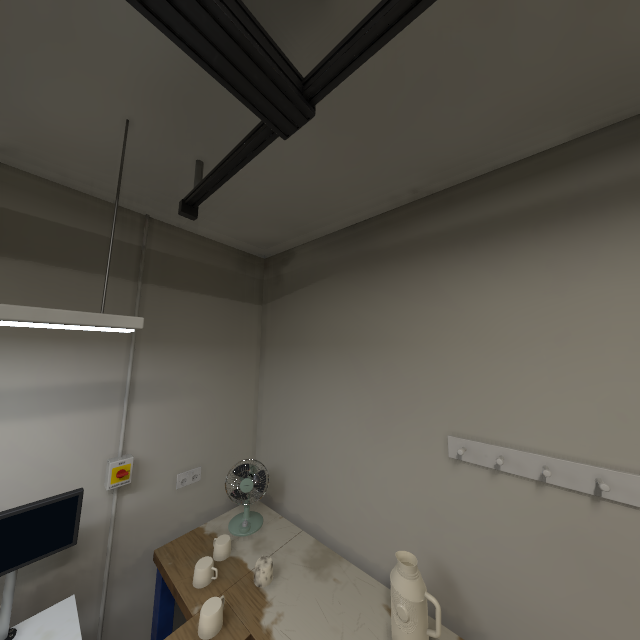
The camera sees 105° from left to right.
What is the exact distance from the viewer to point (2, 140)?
3.108ft

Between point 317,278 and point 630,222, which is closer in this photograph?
point 630,222

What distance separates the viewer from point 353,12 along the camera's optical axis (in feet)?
1.89

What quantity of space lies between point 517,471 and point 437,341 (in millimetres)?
550

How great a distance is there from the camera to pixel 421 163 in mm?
1034

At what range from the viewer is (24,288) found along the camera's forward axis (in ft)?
3.56

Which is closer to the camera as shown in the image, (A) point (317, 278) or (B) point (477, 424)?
(B) point (477, 424)

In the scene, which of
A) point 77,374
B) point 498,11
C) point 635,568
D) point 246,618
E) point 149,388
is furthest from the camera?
point 149,388

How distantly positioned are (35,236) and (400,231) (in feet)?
5.82

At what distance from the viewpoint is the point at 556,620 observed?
31.73 inches

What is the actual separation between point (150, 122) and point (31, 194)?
0.79 metres

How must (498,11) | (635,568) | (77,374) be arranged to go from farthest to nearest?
(77,374)
(635,568)
(498,11)

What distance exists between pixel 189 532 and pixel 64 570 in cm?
52.6

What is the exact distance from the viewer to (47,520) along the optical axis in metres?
0.94

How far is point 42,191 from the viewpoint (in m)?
1.15

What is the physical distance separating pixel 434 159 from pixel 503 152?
0.859ft

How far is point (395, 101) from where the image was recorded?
0.78 meters

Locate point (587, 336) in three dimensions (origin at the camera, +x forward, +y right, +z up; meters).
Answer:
(0.830, 0.920, -0.057)

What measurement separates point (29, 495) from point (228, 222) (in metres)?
1.62

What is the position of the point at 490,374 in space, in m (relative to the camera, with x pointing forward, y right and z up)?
(0.993, 0.702, -0.224)

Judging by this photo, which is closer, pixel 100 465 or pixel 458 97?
pixel 458 97

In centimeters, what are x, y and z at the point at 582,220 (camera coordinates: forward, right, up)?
(86.9, 94.5, 35.8)

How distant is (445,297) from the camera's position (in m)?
1.14
